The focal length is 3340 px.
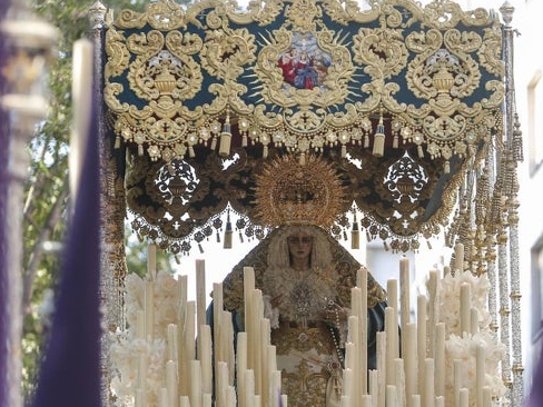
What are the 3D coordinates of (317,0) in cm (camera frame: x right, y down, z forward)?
(24, -106, 1752)

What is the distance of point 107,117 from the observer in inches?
679

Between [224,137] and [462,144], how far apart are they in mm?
1228

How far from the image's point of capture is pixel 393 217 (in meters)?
19.8

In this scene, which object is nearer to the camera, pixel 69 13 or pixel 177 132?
pixel 177 132

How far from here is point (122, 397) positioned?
55.8 feet

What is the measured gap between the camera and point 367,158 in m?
19.7

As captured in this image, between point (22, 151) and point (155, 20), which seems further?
point (155, 20)

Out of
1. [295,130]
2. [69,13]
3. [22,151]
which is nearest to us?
[22,151]

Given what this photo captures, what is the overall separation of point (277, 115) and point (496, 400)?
1.93 m

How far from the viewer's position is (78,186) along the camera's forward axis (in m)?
6.21

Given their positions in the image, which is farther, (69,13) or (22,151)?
(69,13)

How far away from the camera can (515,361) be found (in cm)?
1749

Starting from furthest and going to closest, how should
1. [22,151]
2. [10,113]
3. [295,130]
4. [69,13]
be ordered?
[69,13] > [295,130] > [22,151] > [10,113]

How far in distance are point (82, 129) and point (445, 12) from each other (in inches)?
429

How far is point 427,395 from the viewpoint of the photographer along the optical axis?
16.6m

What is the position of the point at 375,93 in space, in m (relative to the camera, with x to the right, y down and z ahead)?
(0.53, -0.56, 17.18)

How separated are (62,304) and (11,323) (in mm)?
551

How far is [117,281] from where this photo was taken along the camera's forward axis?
60.7 ft

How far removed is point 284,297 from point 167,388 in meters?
2.47

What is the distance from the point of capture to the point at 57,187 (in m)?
32.7

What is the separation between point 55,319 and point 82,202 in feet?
1.67

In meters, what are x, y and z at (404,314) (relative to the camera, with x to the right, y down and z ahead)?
(0.68, 0.57, 17.08)
